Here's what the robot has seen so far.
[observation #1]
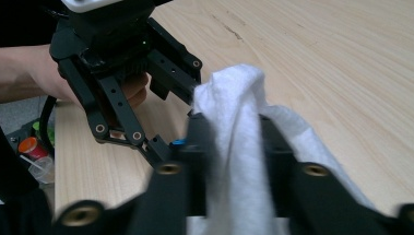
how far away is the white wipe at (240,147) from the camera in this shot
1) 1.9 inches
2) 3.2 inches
2
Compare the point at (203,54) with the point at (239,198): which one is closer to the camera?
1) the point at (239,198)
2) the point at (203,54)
1
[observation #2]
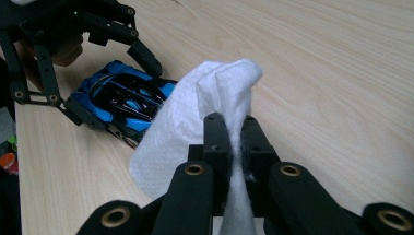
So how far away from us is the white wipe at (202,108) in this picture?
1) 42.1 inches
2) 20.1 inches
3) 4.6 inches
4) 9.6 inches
3
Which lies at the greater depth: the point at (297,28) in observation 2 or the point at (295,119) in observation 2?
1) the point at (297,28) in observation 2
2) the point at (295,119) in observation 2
1
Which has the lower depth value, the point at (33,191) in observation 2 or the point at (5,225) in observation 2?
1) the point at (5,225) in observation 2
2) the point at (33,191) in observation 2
2
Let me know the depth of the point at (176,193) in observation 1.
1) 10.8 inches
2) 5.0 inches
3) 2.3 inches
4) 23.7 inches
3
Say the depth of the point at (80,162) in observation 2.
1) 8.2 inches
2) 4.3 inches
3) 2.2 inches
1
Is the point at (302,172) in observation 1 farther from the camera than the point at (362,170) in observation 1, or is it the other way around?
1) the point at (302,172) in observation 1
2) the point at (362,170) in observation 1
2
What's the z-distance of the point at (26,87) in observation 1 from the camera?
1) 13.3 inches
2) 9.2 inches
2
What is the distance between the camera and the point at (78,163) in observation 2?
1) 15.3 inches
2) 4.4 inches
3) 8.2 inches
3
